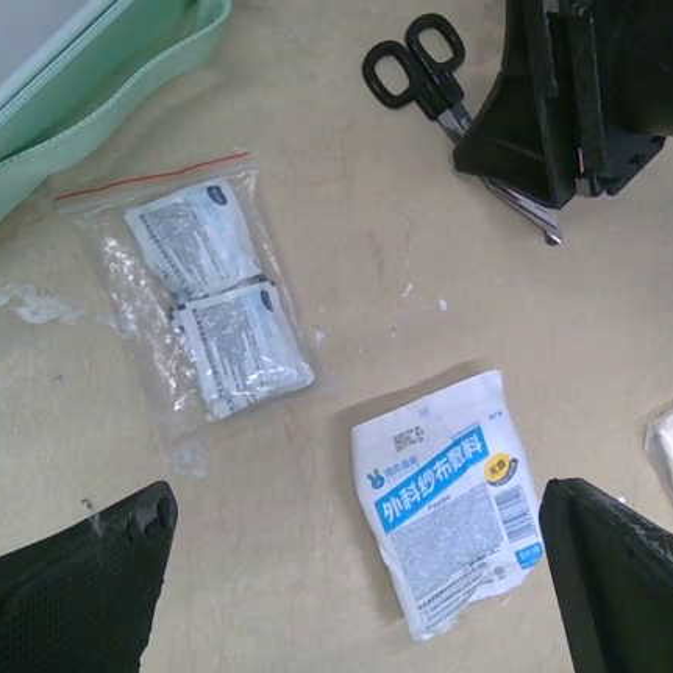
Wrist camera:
the scissors at (x=431, y=89) lateral side: Right.
the scissors at (x=431, y=89) distance along gripper axis: 10.9 in.
